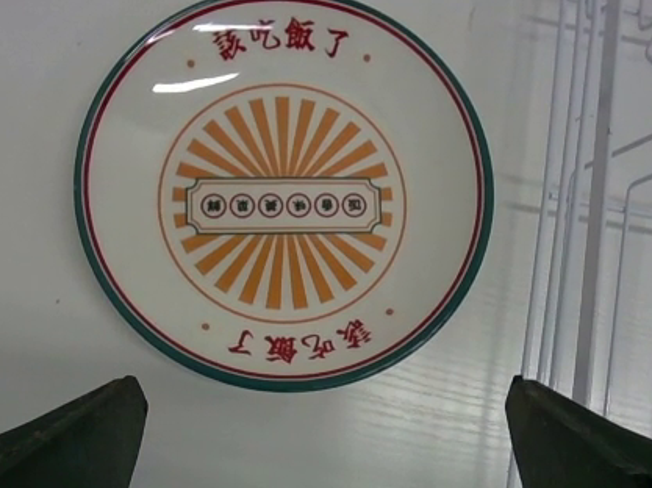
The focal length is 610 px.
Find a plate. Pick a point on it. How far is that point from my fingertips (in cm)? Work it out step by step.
Where the fingertips would meet: at (321, 392), depth ≈ 14.9 cm
Plate: at (286, 175), depth ≈ 30.9 cm
Ahead = object depth − fingertip depth = 30.9 − 14.9 = 16.0 cm
Right of the fingertips ≈ -2.5 cm
Down from the fingertips ≈ -8.9 cm
Total distance = √(ahead² + right² + down²) = √(16.0² + (-2.5)² + (-8.9)²) = 18.5 cm
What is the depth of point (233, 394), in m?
0.30
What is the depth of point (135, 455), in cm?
14.7
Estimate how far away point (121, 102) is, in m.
0.29
